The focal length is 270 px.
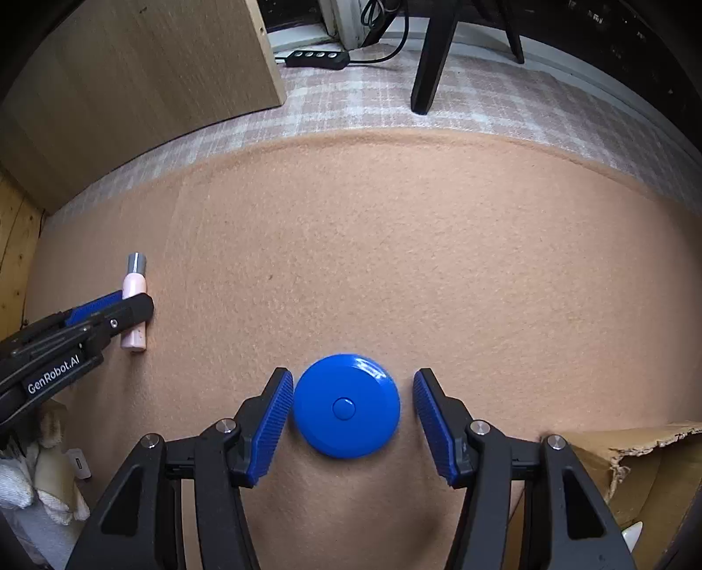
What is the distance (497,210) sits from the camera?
13.2 cm

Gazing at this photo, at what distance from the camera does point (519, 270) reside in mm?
122

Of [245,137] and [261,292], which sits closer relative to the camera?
[261,292]

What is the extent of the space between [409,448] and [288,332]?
3.23 inches

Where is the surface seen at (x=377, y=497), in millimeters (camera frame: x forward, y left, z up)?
(102, -13, -103)

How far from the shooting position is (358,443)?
9.8 cm

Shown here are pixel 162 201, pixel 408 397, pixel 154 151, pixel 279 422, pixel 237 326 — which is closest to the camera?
pixel 279 422

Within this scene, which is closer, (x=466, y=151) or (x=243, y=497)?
(x=243, y=497)

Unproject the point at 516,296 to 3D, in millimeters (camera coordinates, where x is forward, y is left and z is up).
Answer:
(119, -84, -4)

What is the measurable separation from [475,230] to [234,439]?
0.467ft

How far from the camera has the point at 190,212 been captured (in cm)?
16.4

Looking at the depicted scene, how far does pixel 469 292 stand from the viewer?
12.3 centimetres

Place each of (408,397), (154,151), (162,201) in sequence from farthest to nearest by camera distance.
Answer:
(154,151) > (162,201) > (408,397)

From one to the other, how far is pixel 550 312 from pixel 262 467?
0.147 m

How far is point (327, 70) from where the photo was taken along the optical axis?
0.193m

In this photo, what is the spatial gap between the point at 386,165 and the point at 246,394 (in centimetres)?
15.0

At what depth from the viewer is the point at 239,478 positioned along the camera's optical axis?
0.057m

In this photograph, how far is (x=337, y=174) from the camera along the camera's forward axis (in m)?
0.152

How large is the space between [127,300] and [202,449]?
12.2 centimetres

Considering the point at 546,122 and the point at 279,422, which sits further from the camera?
the point at 546,122

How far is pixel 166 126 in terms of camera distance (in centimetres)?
18.3

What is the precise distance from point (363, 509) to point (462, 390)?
0.079 m

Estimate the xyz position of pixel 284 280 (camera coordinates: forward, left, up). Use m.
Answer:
(0.138, 0.035, 0.002)
